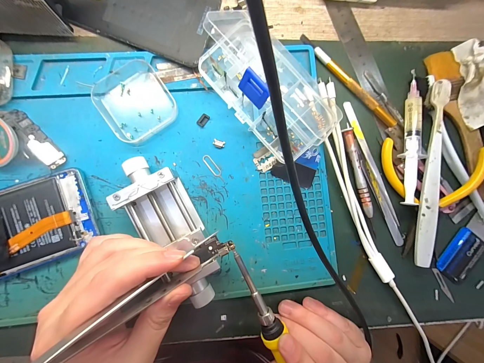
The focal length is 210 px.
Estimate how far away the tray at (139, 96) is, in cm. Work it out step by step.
Edges: (113, 71), (156, 133)
Physical size ≈ 7.3 cm
Size in the image = √((156 - 113)² + (133 - 71)²) = 75 px
Distance from the camera = focal length × physical size / size in the image = 210 × 7.3 / 75 = 20.4 cm
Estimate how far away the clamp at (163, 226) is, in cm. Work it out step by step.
Edges: (122, 164), (215, 272)
Physical size ≈ 12.8 cm
Size in the image = √((215 - 122)² + (272 - 164)²) = 143 px
Distance from the camera = focal length × physical size / size in the image = 210 × 12.8 / 143 = 18.8 cm
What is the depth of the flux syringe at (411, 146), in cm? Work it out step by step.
Edges: (414, 70), (401, 203)
Physical size ≈ 13.7 cm
Size in the image = √((414 - 401)² + (203 - 70)²) = 134 px
Distance from the camera = focal length × physical size / size in the image = 210 × 13.7 / 134 = 21.5 cm
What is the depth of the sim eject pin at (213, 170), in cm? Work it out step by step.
Edges: (203, 156), (224, 181)
Physical size ≈ 3.3 cm
Size in the image = √((224 - 203)² + (181 - 156)²) = 33 px
Distance from the camera = focal length × physical size / size in the image = 210 × 3.3 / 33 = 21.0 cm
